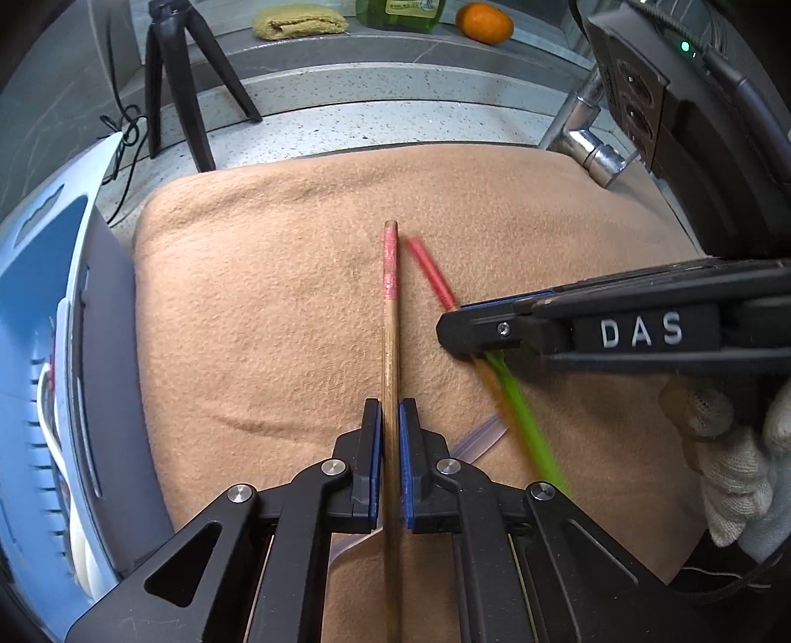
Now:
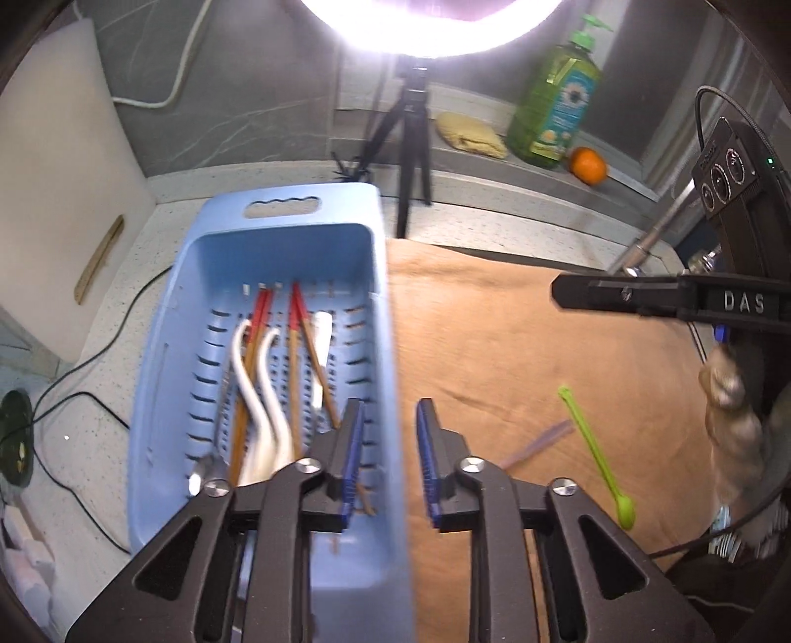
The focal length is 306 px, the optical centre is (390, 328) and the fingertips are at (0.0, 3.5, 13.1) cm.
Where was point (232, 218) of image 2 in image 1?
[7, 255]
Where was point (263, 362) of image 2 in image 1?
[56, 416]
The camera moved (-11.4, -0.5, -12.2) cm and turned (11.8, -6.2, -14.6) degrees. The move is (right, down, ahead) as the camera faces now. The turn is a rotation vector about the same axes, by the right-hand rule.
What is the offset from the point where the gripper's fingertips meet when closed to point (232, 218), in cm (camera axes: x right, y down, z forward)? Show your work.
Same point in image 1: (7, 255)
Lens distortion: too large to triangulate
Depth: about 24.0 cm
Right of the camera: about -14.5 cm
Down from the camera: about -10.0 cm
From the fingertips = (right, down, depth) - fingertips = (-14.5, -10.0, 24.0) - (0.0, 3.5, 13.1) = (-14.5, -13.5, 10.9) cm
Between the fingers? no
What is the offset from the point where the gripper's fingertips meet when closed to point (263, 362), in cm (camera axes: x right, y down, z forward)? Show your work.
Same point in image 1: (56, 416)
Lens distortion: too large to triangulate
Depth: about 23.6 cm
Right of the camera: about -10.4 cm
Down from the camera: about 2.9 cm
From the fingertips = (right, down, depth) - fingertips = (-10.4, 2.9, 23.6) - (0.0, 3.5, 13.1) = (-10.4, -0.6, 10.5) cm
Between the fingers? no
